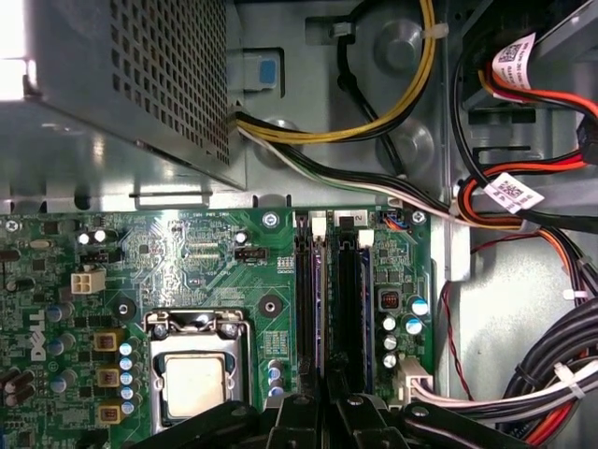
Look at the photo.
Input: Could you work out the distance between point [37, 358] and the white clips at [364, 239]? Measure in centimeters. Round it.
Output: about 18 cm
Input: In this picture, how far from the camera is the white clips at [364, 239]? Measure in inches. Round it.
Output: about 7 in
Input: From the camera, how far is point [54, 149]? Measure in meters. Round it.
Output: about 0.07 m
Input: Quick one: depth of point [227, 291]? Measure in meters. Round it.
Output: about 0.19 m
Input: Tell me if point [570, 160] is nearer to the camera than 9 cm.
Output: no
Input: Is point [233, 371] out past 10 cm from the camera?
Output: yes
